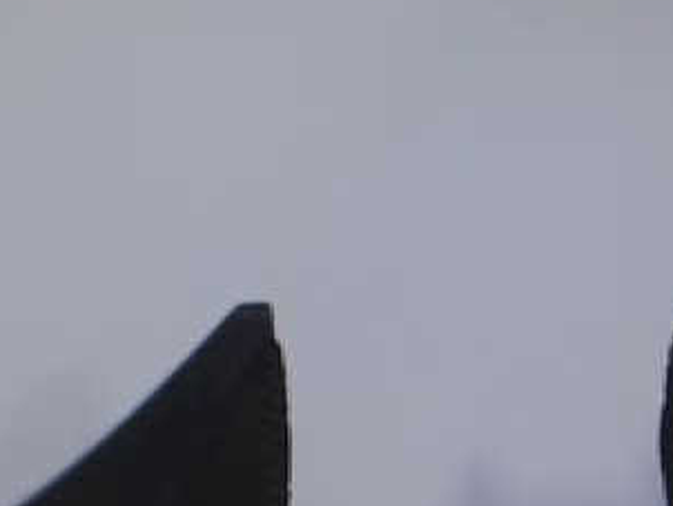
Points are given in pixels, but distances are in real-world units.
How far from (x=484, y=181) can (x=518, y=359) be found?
68 millimetres

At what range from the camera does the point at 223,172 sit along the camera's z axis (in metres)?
0.400

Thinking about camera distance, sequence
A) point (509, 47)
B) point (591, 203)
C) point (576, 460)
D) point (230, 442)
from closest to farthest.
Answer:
point (230, 442) → point (576, 460) → point (591, 203) → point (509, 47)

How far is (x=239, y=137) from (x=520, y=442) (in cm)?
15.2

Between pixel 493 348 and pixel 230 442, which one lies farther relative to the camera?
pixel 493 348

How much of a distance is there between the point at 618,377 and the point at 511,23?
0.497 feet

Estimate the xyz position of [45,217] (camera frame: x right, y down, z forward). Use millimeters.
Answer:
(-100, -14, 400)

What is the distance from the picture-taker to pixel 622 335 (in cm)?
34.9

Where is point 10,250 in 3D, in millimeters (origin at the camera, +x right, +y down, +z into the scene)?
(-110, -2, 395)

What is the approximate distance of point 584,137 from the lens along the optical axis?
0.388m

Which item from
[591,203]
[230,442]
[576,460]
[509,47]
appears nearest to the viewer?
[230,442]

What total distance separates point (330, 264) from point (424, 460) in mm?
74

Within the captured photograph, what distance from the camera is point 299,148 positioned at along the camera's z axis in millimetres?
401

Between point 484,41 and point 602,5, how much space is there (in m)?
0.051

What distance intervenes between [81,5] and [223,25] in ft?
0.196

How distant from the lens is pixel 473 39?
0.417 meters

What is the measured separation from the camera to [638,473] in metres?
0.327

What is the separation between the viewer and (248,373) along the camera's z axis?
10.5 cm

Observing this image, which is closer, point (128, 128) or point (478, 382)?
point (478, 382)

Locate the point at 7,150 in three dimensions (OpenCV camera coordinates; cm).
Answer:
(-11.8, -3.8, 41.7)

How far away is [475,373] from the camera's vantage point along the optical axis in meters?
0.349

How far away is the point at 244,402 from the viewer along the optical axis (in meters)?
0.103

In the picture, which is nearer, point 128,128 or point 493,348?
point 493,348
